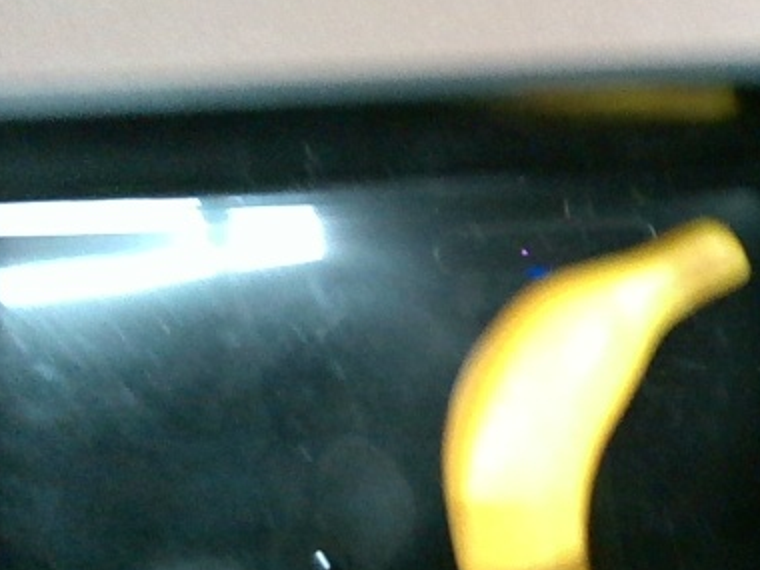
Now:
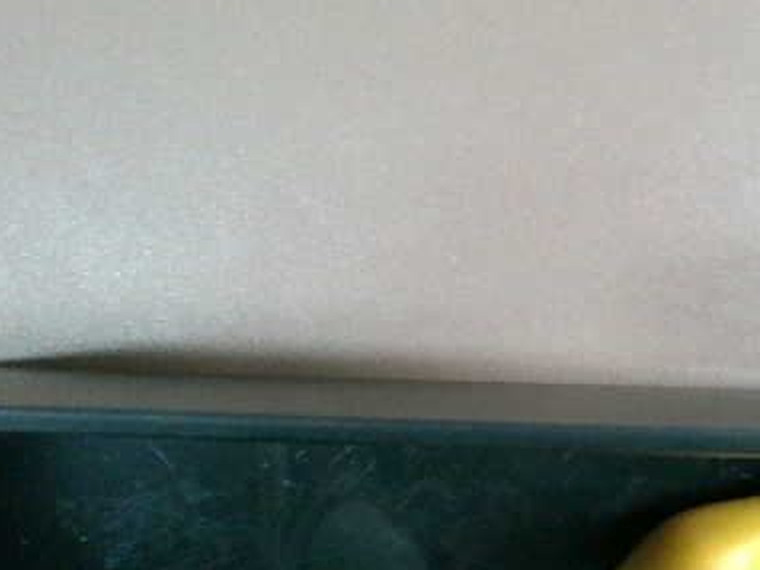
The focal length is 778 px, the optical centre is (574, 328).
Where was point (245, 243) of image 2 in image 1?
[86, 50]
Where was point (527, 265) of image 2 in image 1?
[371, 52]
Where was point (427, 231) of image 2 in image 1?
[268, 25]
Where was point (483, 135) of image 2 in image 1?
out of view
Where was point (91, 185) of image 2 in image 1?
out of view
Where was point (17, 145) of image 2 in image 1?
out of view
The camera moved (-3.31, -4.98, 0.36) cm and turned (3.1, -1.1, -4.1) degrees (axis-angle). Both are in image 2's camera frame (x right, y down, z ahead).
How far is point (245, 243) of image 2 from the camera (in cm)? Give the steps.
Match in image 1: (86, 50)
Lens distortion: small
With the camera's turn undone = (86, 50) rotated by (-3.1, 1.1, 4.1) degrees = (134, 67)
Parallax in y = 67 − 243 = -176 px
Pixels from centre = 67 − 328 = -261 px
Depth = (focal length × move down − pixels from centre × move ahead) ÷ parallax = (778 × (-4.98) − (-261) × 0.36) ÷ (-176) = (-3874.44 − (-93.96)) ÷ (-176) = -3780.48 ÷ (-176) = 21.5 cm
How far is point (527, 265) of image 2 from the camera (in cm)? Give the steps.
Match in image 1: (371, 52)
Lens distortion: small
With the camera's turn undone = (371, 52) rotated by (-3.1, 1.1, 4.1) degrees = (409, 87)
Parallax in y = 87 − 265 = -178 px
Pixels from centre = 87 − 328 = -241 px
Depth = (focal length × move down − pixels from centre × move ahead) ÷ parallax = (778 × (-4.98) − (-241) × 0.36) ÷ (-178) = (-3874.44 − (-86.76)) ÷ (-178) = -3787.68 ÷ (-178) = 21.3 cm
